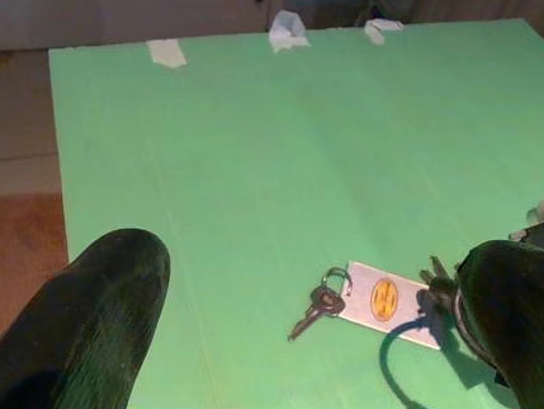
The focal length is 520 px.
depth from camera for pixel (x=506, y=244)
Roughly is fine.
=> 0.09 m
quick q: pixel (x=280, y=308) under 0.2 m from the cam?
=> no
how far past pixel (x=119, y=304) is pixel (x=245, y=381), depth-wise
Roughly is fine.
=> 0.27 m
Taking 0.2 m as the threshold, is pixel (x=332, y=159) beyond it from the camera?
=> yes
How far from the camera would you say pixel (x=427, y=366) is? Roughly is fine.
=> 0.37 m
